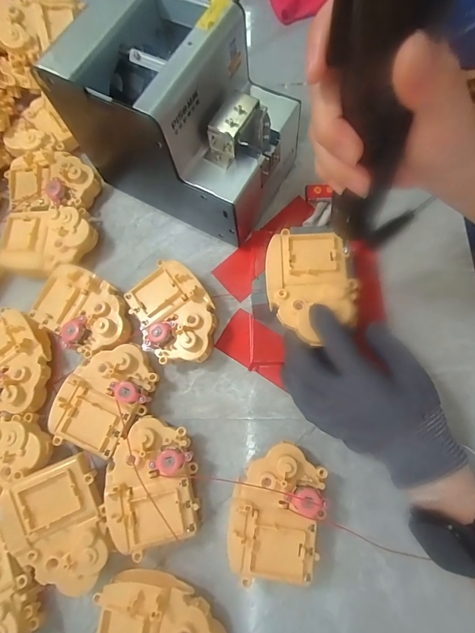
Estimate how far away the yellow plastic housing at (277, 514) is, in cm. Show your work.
Endpoints: (286, 442), (269, 580)
Actual span ≈ 11.2 cm
Apparent span = sqrt((286 - 269)^2 + (580 - 442)^2) = 139 px
Focal length ≈ 350 px
Distance = focal length * actual span / apparent span = 350 * 11.2 / 139 = 28.2 cm
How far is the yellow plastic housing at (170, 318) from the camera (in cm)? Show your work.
Endpoints: (165, 260), (165, 364)
Actual span ≈ 10.0 cm
Apparent span = 364 - 260 = 104 px
Distance = focal length * actual span / apparent span = 350 * 10.0 / 104 = 33.7 cm
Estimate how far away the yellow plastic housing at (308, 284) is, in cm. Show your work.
Endpoints: (316, 231), (315, 347)
Actual span ≈ 9.8 cm
Apparent span = sqrt((316 - 315)^2 + (347 - 231)^2) = 116 px
Distance = focal length * actual span / apparent span = 350 * 9.8 / 116 = 29.6 cm
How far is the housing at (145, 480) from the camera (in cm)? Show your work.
Endpoints: (147, 415), (153, 546)
Actual span ≈ 11.2 cm
Apparent span = sqrt((153 - 147)^2 + (546 - 415)^2) = 131 px
Distance = focal length * actual span / apparent span = 350 * 11.2 / 131 = 29.9 cm
